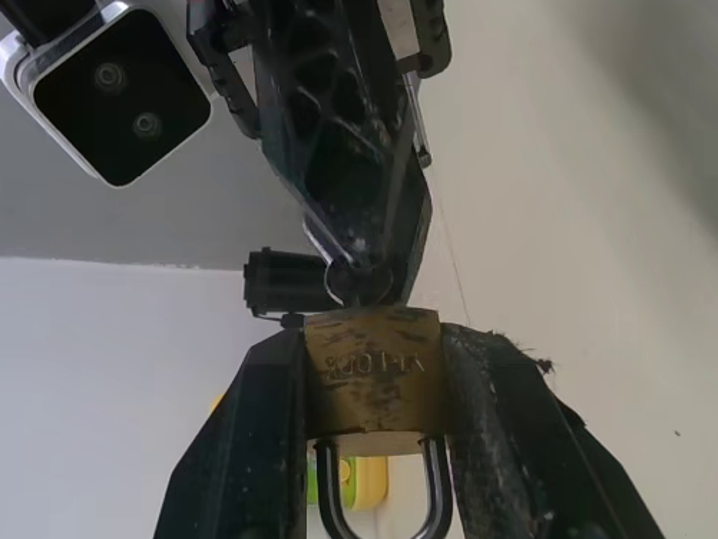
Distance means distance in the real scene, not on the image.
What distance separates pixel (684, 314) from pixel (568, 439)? Approx. 17 cm
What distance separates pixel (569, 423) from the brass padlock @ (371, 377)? Approx. 3 cm
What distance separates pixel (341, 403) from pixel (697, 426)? Approx. 16 cm
